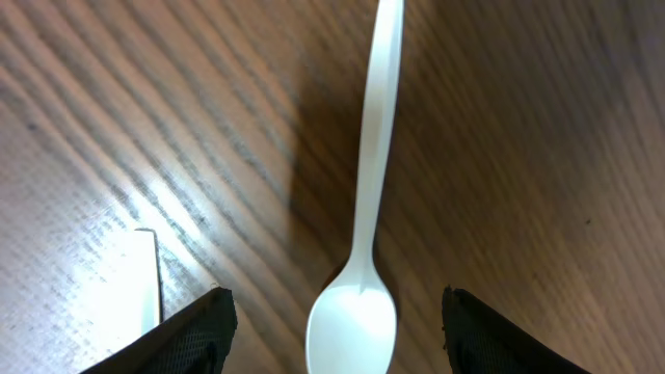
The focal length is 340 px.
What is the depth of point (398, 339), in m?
0.160
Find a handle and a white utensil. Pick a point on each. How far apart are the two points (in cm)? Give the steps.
Handle: at (387, 42), depth ≈ 12.6 cm
White utensil: at (351, 323), depth ≈ 14.5 cm
Gap in the image plane ≈ 11.4 cm
Depth gap = 14.5 - 12.6 = 1.9 cm
Straight-line distance = √(gap in the image plane² + depth gap²) = √(11.4² + 1.9²) = 11.6 cm
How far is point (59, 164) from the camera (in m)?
0.123
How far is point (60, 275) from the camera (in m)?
0.133
